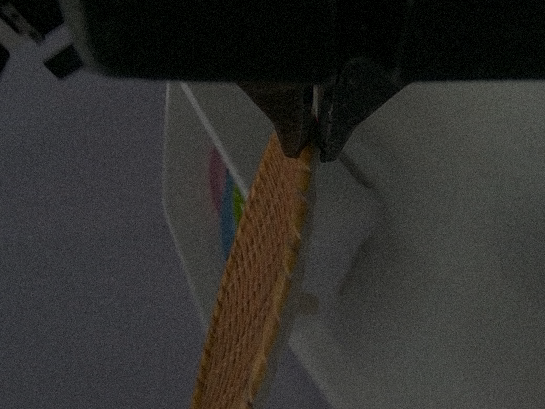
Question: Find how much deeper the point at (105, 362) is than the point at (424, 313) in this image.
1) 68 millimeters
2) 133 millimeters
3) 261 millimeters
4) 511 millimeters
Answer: 3

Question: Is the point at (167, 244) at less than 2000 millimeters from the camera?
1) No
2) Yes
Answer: 2

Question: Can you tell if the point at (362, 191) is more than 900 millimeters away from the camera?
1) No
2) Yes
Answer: 1

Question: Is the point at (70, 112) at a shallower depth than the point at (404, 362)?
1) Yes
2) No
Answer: 2

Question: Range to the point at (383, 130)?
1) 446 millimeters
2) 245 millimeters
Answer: 1

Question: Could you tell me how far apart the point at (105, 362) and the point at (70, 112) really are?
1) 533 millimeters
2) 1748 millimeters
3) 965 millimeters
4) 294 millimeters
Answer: 1

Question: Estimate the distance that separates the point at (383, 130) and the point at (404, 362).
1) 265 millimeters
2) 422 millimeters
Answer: 1

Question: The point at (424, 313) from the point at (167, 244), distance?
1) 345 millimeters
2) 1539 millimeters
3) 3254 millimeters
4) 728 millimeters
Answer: 4

